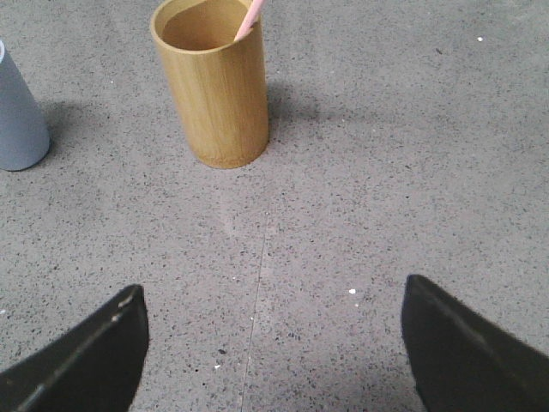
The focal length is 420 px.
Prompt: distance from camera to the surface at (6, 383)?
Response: I'd estimate 2.8 inches.

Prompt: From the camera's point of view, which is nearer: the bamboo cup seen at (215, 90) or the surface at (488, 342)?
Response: The surface at (488, 342) is nearer.

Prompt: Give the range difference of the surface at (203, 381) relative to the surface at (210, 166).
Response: Something like -4.1 inches.

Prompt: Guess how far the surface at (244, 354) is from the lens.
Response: Somewhere near 11.7 inches.

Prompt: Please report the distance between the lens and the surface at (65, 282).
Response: Roughly 13.3 inches.

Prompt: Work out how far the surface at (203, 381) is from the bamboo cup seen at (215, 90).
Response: Best guess: 8.1 inches.

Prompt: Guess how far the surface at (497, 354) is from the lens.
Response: Approximately 3.0 inches.

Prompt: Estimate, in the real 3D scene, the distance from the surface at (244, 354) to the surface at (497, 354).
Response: It's about 9.7 inches.

